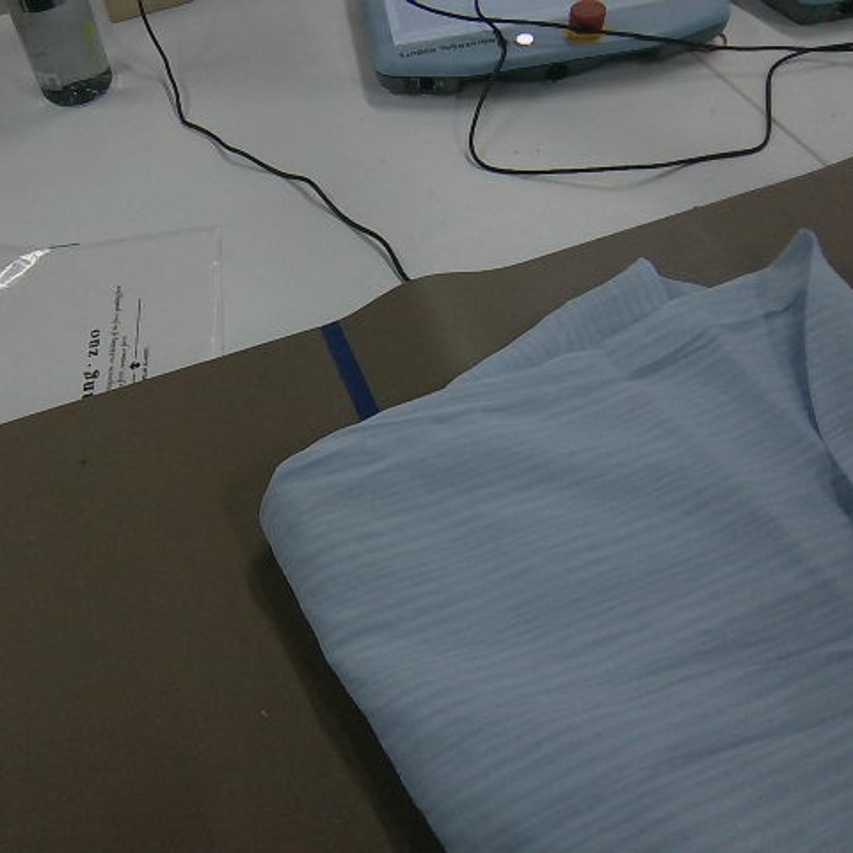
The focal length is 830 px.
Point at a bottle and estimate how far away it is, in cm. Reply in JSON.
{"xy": [61, 39], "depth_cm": 72.3}
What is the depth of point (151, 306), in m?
0.595
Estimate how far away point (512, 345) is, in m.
0.383
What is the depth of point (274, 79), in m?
0.757
